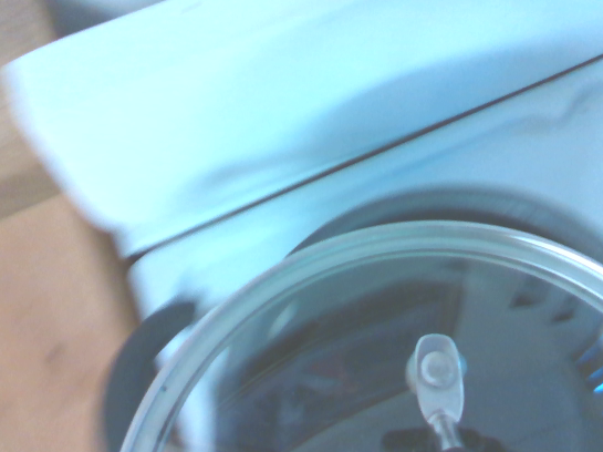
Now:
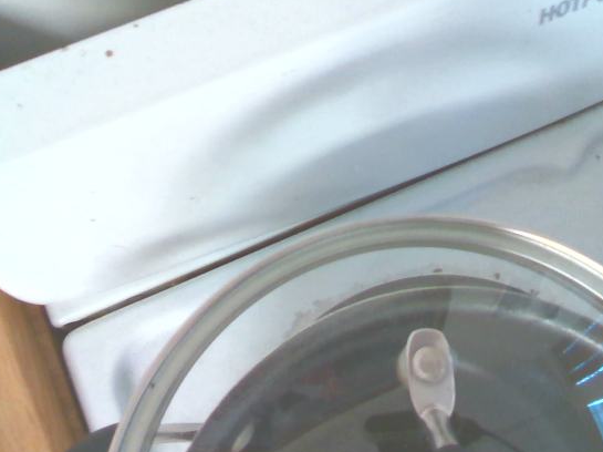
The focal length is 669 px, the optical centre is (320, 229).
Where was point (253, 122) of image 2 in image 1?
[295, 64]
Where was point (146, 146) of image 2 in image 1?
[212, 82]
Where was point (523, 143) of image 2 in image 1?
[520, 98]
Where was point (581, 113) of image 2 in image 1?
[570, 72]
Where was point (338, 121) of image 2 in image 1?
[362, 67]
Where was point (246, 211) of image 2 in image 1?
[286, 148]
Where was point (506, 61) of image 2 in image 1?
[500, 19]
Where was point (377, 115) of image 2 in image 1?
[395, 63]
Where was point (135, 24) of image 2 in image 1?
out of view
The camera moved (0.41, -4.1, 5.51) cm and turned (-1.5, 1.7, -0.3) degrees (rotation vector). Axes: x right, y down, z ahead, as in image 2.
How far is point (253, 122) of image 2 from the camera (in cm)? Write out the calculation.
In image 1: (295, 64)
Lens distortion: small
Without the rotation = (295, 64) rotated by (1.5, -1.7, 0.3) degrees = (276, 45)
Parallax in y = 45 - 122 = -77 px
Pixels from centre = 45 - 229 = -184 px
Depth = (focal length × move down - pixels from centre × move ahead) / parallax = (669 × (-4.1) - (-184) × 5.51) / (-77) = (-2742.9 - (-1013.84)) / (-77) = -1729.06 / (-77) = 22.5 cm
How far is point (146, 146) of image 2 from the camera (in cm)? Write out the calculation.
In image 1: (212, 82)
Lens distortion: small
Without the rotation = (212, 82) rotated by (1.5, -1.7, 0.3) degrees = (192, 62)
Parallax in y = 62 - 146 = -84 px
Pixels from centre = 62 - 229 = -167 px
Depth = (focal length × move down - pixels from centre × move ahead) / parallax = (669 × (-4.1) - (-167) × 5.51) / (-84) = (-2742.9 - (-920.17)) / (-84) = -1822.73 / (-84) = 21.7 cm
